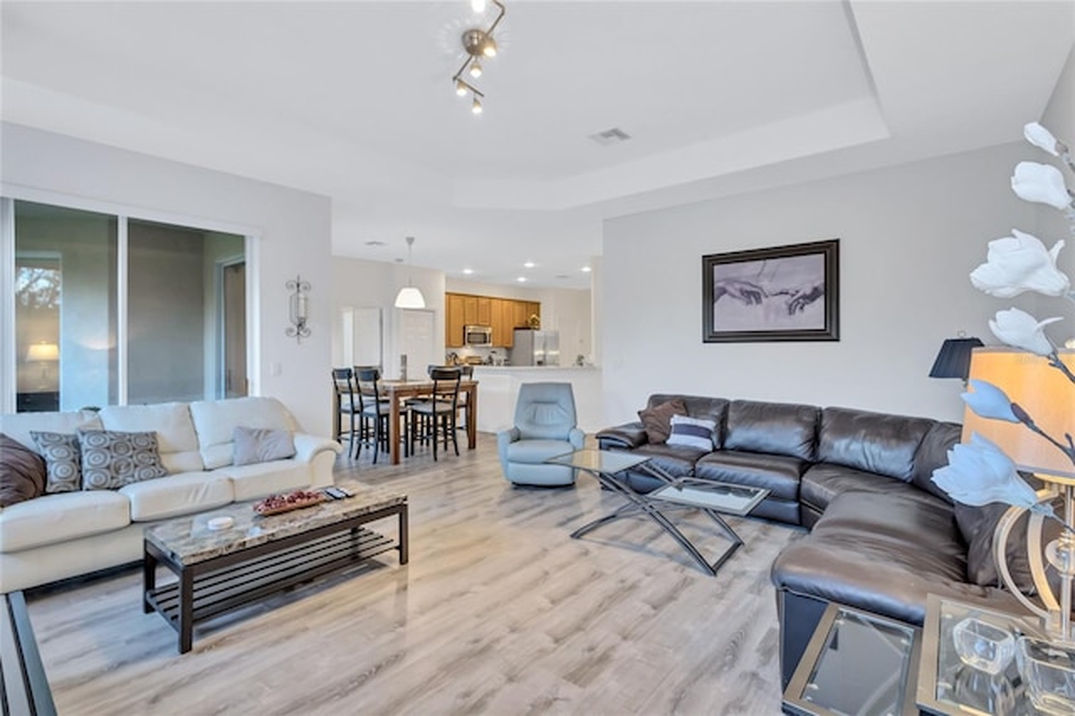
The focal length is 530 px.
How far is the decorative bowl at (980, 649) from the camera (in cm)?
119.6
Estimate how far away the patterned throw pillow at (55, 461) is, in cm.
302.3
